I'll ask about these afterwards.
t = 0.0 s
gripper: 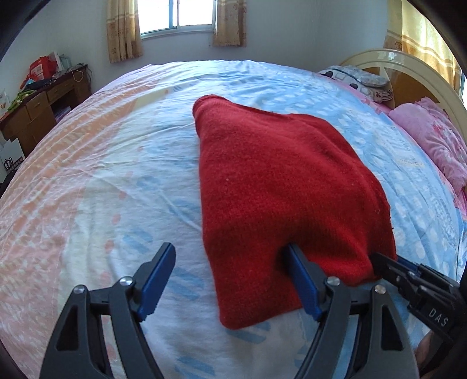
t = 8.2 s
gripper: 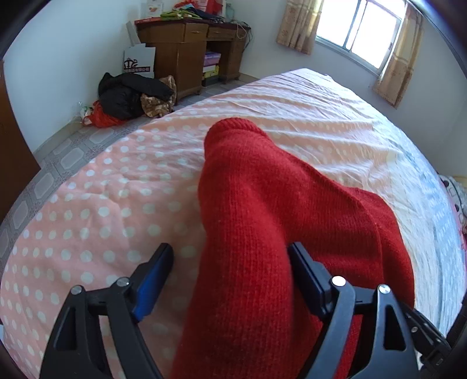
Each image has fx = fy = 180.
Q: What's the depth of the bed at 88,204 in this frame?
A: 10.9 centimetres.
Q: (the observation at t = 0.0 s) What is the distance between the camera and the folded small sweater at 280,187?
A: 10.5 centimetres.
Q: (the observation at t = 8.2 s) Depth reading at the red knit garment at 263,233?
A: 8.0 centimetres.
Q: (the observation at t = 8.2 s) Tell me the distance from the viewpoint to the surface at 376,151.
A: 26.7 centimetres.
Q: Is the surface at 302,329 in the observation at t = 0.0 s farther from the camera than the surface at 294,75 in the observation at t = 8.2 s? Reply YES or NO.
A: NO.
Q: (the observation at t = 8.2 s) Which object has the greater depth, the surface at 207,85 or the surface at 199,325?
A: The surface at 207,85.
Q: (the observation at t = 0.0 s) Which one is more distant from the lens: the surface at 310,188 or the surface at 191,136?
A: The surface at 191,136.
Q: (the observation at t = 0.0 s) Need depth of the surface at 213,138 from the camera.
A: 14.1 centimetres.
